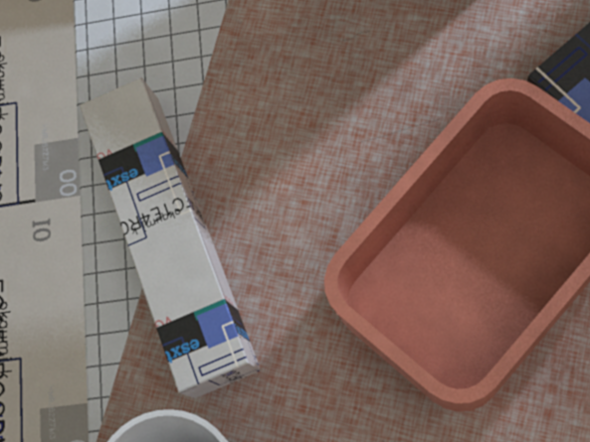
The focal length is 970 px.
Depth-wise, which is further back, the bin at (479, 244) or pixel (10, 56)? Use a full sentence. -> Of the bin at (479, 244) and pixel (10, 56), the more distant from the viewpoint is pixel (10, 56).
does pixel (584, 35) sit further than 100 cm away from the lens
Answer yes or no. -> No
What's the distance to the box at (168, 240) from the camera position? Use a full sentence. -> The box at (168, 240) lies at roughly 57.0 cm from the camera.
